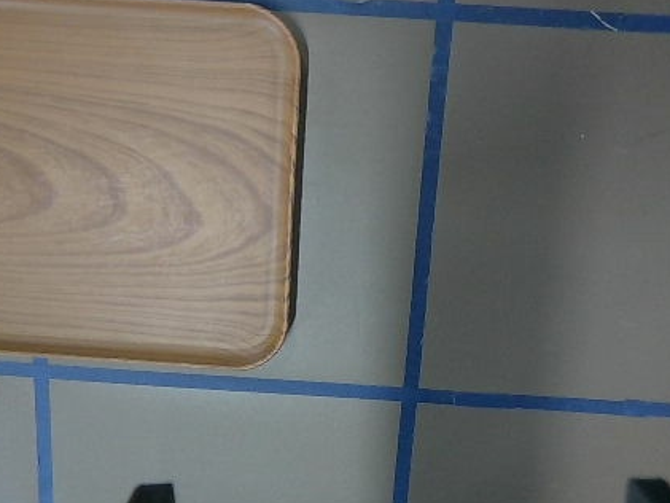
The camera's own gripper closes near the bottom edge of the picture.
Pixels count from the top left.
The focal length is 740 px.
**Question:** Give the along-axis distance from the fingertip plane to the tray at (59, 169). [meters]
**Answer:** 0.301

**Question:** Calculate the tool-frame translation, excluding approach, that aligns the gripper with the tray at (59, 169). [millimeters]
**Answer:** 186 to the left, then 64 up

